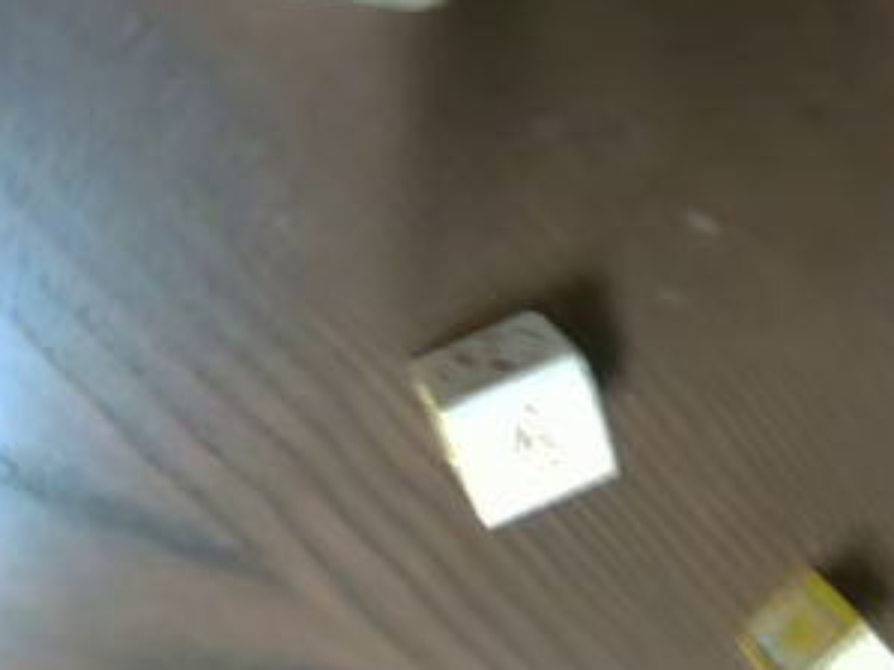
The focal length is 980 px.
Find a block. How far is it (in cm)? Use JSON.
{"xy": [506, 384], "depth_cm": 18.8}
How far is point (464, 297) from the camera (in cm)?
20.9
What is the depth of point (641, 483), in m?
0.243
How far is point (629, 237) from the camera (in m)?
0.214
